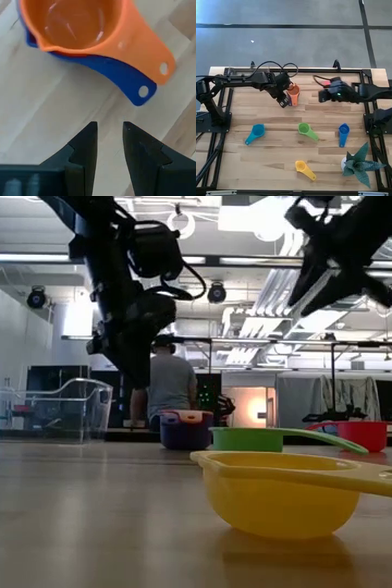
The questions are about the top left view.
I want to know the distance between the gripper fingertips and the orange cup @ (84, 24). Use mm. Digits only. 127
